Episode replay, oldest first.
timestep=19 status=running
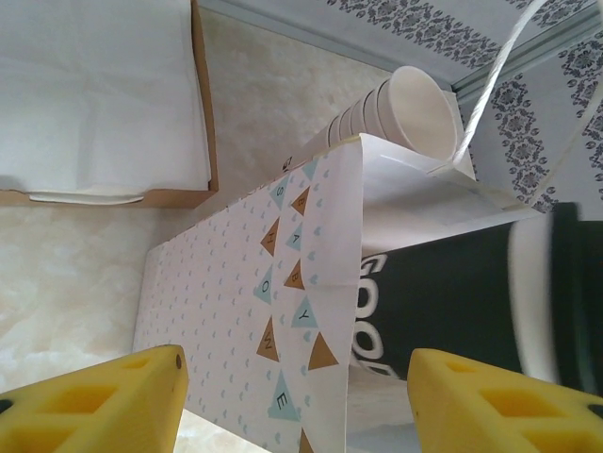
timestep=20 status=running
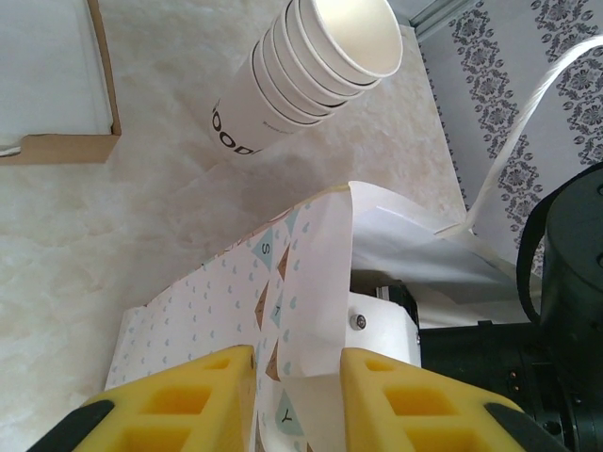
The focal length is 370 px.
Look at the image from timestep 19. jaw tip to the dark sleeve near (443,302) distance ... 8cm.
